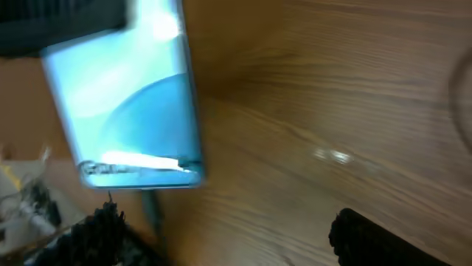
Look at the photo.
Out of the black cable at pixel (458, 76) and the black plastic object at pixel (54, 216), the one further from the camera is the black plastic object.
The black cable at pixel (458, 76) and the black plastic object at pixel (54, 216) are 3.256 m apart.
